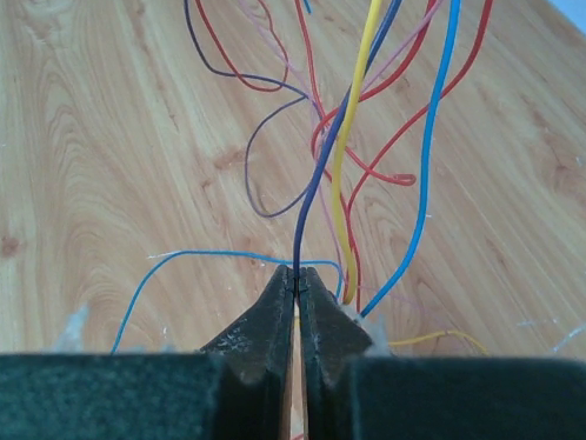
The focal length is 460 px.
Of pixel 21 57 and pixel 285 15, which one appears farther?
pixel 285 15

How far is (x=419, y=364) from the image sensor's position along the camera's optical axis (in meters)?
0.034

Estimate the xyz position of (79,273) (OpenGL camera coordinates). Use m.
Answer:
(-0.144, -0.036, -0.310)

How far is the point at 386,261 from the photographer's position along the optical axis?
0.333 meters

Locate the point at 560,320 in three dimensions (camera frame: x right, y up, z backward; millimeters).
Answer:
(189, -71, -319)

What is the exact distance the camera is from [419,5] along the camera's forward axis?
0.502 metres

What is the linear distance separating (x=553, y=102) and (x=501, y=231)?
0.173 meters

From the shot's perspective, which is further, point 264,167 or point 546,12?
point 546,12

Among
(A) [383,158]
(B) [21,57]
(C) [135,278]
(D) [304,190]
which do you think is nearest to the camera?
(C) [135,278]

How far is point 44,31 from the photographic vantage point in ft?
1.419

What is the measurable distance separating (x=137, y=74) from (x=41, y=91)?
80 millimetres

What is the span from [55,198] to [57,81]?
125mm

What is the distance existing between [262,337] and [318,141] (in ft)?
1.020

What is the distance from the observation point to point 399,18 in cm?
48.5

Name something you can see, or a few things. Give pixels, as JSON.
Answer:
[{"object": "wires", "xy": [338, 221]}]

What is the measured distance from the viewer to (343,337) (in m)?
0.089

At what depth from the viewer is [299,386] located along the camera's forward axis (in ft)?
0.930

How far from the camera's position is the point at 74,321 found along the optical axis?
0.293 meters
